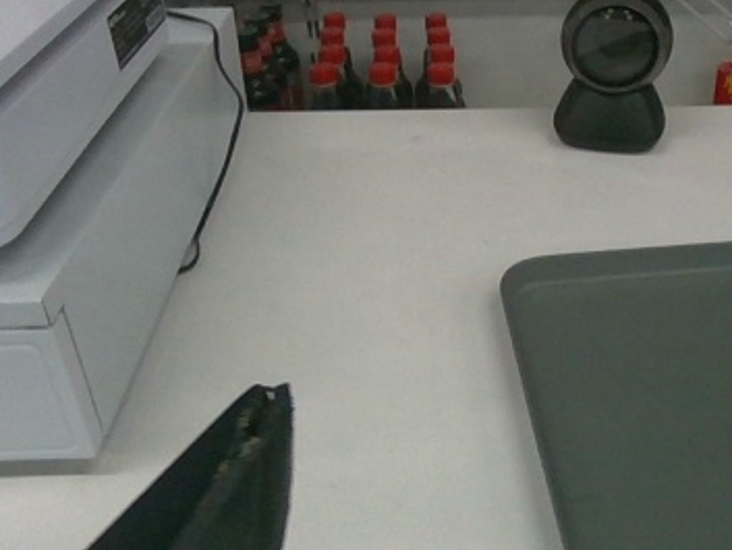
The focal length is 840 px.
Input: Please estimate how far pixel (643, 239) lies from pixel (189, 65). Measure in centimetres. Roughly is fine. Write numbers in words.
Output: Thirty-five centimetres
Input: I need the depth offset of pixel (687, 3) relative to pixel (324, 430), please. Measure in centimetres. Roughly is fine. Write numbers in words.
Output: Sixty-seven centimetres
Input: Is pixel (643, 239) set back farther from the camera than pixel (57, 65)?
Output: Yes
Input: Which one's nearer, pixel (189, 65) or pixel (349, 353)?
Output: Pixel (349, 353)
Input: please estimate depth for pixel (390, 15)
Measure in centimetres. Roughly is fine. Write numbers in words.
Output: One hundred thirteen centimetres
